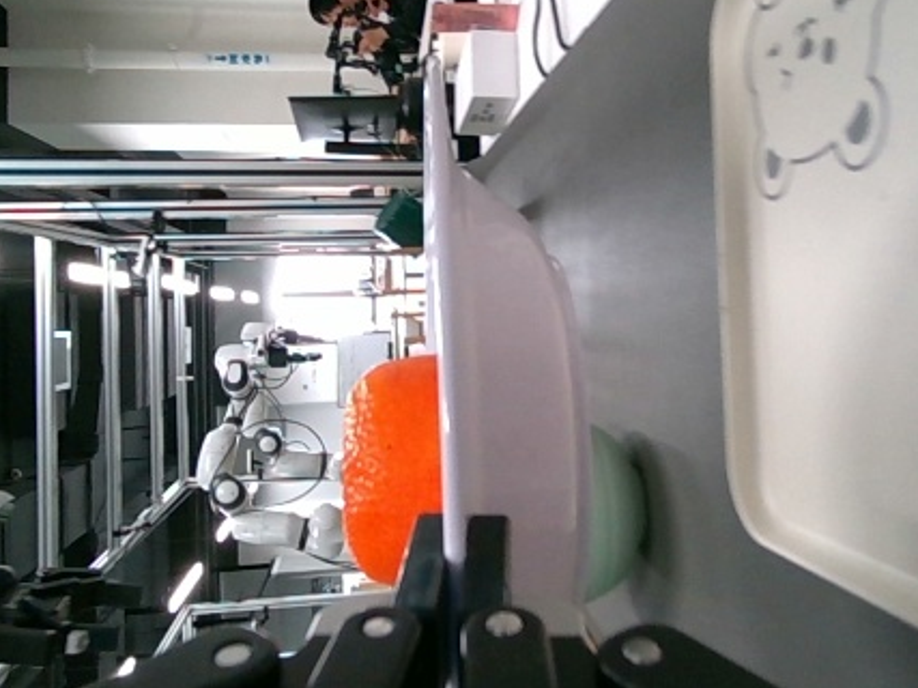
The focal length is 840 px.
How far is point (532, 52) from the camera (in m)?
1.010
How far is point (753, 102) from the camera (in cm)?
40.1
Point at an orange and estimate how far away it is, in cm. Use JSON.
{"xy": [392, 439], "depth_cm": 20.8}
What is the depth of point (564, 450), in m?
0.170
